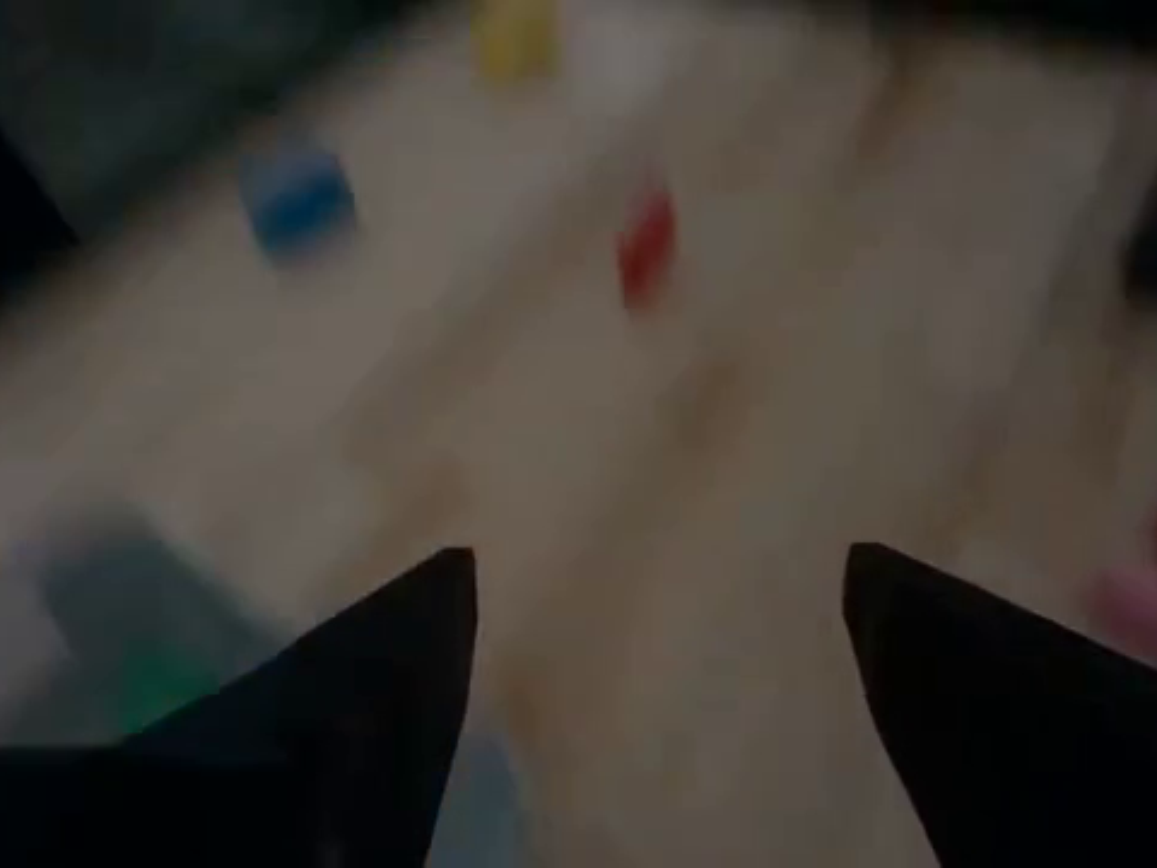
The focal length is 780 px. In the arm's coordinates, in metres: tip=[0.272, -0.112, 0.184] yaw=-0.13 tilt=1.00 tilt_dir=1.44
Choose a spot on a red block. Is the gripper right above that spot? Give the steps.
Red block: pixel (647, 242)
Going straight down, the gripper lands at: (623, 841)
Gap right in the image ≈ 0.020 m
Gap up in the image ≈ 0.299 m
Image right, in the arm's axes = (cos(yaw), sin(yaw)) = (cos(-0.13), sin(-0.13)) = (0.992, -0.130)
Image up, in the arm's axes = (-sin(yaw), cos(yaw)) = (0.130, 0.992)
Move = gap right * image right + gap up * image up = 0.020 * (0.992, -0.130) + 0.299 * (0.130, 0.992) = (0.059, 0.294) m
New position = tip + move = (0.272, -0.112) + (0.059, 0.294) = (0.331, 0.182) m
Length of the move = sqrt(0.059^2 + 0.294^2) = 0.300 m
Lined up (within 0.02 m)? 0.300 >= 0.02, so no
